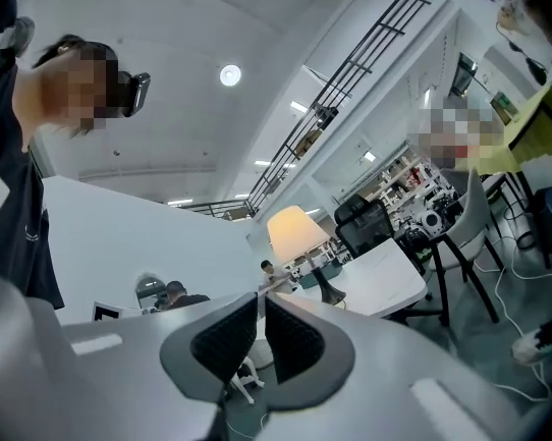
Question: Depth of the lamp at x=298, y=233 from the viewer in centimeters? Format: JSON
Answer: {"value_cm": 48}

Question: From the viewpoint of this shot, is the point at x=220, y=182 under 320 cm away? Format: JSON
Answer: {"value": false}

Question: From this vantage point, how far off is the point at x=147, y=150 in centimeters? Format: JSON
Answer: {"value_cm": 378}

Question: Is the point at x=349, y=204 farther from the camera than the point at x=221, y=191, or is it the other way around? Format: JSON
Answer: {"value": "point at x=221, y=191"}

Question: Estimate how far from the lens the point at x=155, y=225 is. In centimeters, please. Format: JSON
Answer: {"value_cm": 188}

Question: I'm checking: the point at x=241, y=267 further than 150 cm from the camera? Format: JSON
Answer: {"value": true}

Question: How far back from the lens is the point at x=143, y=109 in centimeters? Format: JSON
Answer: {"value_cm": 274}

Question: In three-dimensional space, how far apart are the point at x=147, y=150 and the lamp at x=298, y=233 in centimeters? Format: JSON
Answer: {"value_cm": 588}

